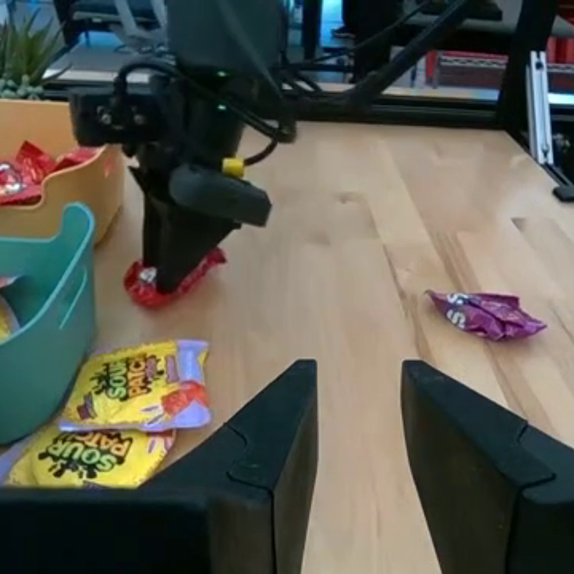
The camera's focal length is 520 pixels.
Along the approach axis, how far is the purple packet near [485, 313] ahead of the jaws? 9.8 in
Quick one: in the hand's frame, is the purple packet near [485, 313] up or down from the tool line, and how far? 3.4 in down
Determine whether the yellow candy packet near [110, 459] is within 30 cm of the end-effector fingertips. yes
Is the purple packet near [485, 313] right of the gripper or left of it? right
